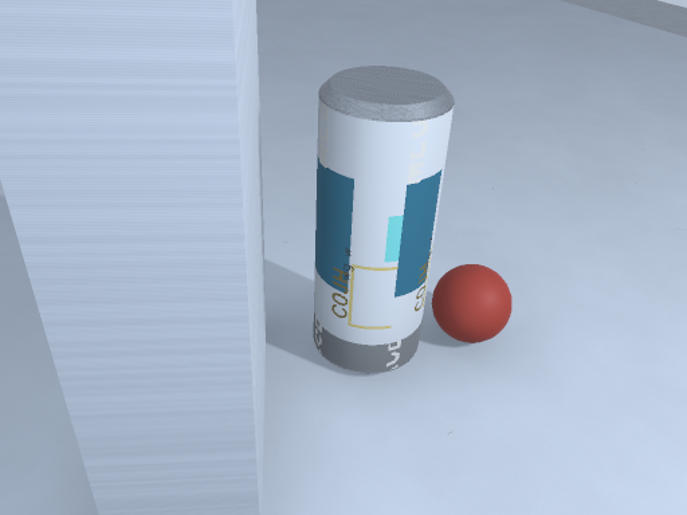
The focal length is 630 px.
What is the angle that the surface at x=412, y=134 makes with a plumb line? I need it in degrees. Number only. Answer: 0
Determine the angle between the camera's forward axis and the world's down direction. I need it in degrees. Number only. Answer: 56
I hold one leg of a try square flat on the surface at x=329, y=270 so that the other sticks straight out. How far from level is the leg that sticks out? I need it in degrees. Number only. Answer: 0
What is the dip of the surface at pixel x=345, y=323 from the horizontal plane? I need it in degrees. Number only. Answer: 90
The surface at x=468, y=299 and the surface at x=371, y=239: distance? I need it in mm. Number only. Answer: 72
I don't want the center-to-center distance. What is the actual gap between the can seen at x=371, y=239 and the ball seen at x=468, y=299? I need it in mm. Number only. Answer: 7
